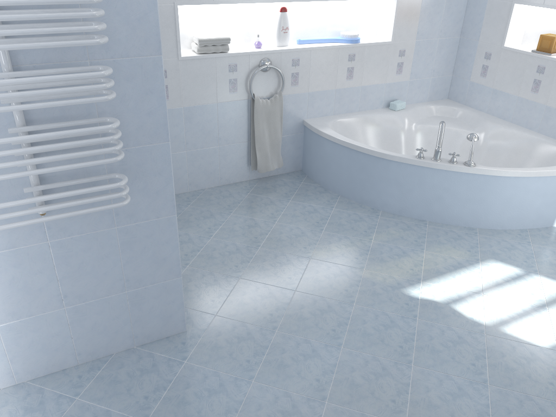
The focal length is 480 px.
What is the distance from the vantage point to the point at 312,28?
12.3 ft

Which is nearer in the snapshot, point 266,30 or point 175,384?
point 175,384

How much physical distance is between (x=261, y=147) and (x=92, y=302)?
6.47 feet

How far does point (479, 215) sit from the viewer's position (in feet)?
10.8

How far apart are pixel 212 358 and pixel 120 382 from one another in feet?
1.35

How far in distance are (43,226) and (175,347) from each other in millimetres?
859

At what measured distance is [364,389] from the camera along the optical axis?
6.93ft

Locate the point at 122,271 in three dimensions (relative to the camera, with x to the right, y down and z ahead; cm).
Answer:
(-67, 27, 207)

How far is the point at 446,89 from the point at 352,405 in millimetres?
3317

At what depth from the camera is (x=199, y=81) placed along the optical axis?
3.33 metres

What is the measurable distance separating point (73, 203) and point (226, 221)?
1.67 metres

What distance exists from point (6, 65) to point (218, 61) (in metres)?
1.96

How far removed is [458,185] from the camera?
322 cm

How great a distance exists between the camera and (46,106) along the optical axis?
1.51m

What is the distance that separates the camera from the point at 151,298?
2.20 meters

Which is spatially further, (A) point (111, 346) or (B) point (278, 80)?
(B) point (278, 80)

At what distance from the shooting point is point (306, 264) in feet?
9.54

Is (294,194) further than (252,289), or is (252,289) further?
(294,194)

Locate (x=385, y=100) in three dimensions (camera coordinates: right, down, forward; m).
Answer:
(0.93, -0.94, 4.16)

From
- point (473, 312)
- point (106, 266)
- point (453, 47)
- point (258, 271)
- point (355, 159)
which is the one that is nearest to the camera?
point (106, 266)

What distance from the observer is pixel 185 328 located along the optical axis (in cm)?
238

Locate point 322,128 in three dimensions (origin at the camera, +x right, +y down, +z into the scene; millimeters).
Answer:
(340, -615, 3698)

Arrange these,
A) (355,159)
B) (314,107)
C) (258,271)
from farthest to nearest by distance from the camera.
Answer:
(314,107) → (355,159) → (258,271)
